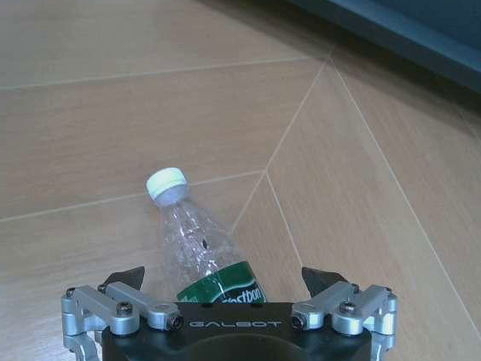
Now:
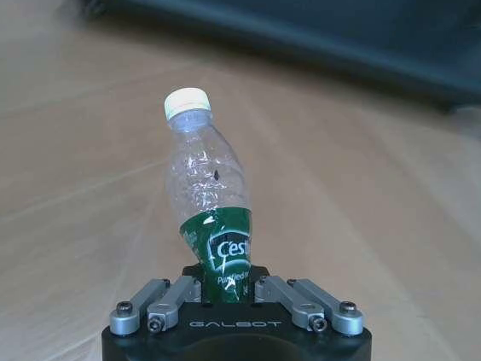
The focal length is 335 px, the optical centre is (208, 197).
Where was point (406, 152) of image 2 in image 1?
out of view
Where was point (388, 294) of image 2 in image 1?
out of view
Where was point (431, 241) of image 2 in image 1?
out of view
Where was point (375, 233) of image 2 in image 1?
out of view
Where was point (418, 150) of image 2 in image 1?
out of view
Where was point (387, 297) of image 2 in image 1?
out of view
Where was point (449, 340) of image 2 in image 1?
out of view
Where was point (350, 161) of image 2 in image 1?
out of view
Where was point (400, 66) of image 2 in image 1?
out of view
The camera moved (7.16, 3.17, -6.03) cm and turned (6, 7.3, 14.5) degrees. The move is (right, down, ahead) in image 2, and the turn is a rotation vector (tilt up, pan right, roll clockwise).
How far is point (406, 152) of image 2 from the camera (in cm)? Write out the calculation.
In image 1: out of view, so can't triangulate
Depth by eye ≈ 44.8 cm
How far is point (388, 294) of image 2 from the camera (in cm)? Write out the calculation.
In image 1: out of view, so can't triangulate
Depth by eye ≈ 33.0 cm
